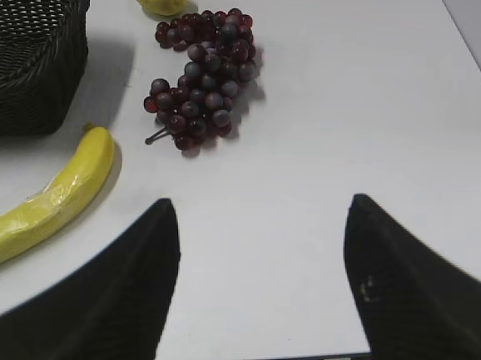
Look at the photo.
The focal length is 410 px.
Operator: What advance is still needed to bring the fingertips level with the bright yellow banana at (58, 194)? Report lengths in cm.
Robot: about 21.8 centimetres
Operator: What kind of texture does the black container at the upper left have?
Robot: woven, basket-like
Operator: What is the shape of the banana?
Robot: long and gently curved
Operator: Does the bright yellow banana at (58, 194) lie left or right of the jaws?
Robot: left
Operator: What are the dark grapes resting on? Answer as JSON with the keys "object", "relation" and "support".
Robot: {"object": "grapes", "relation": "on", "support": "white table"}
